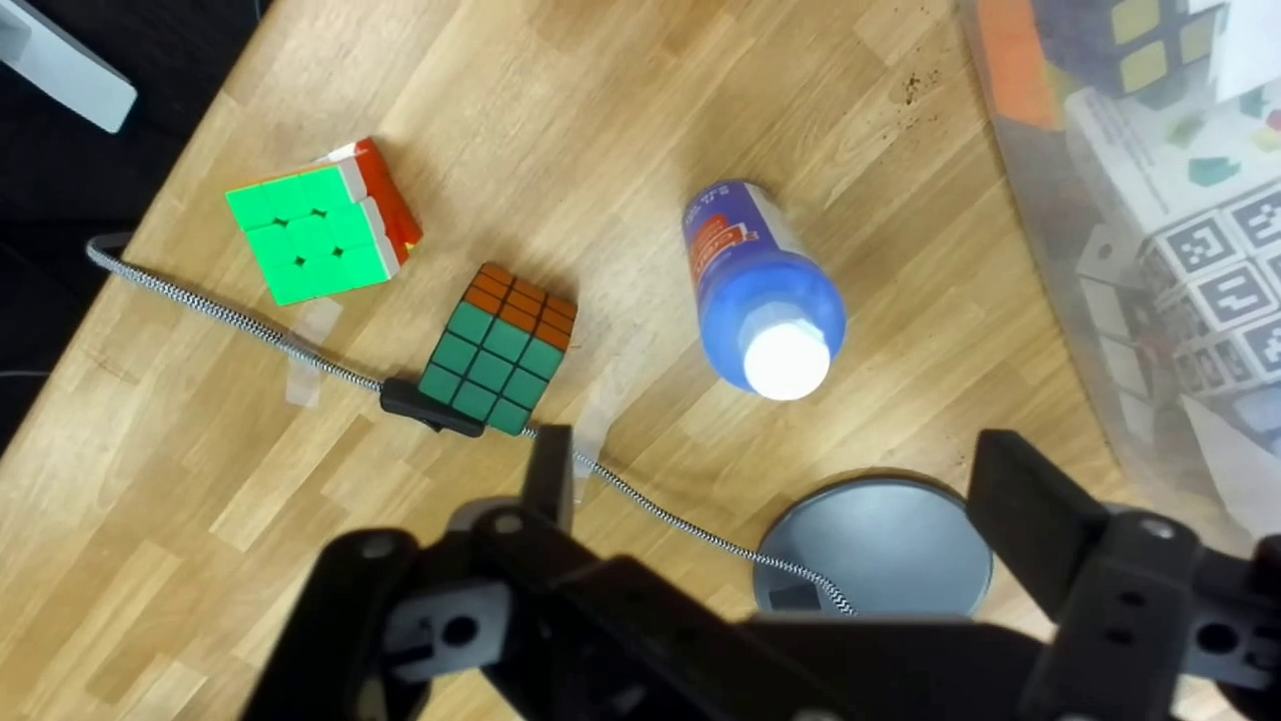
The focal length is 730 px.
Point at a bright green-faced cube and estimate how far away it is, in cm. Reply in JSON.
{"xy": [313, 228], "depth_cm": 32.2}
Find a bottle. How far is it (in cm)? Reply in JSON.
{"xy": [772, 311], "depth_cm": 23.3}
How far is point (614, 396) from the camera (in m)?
0.413
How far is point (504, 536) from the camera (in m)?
0.112
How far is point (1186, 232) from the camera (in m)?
0.243
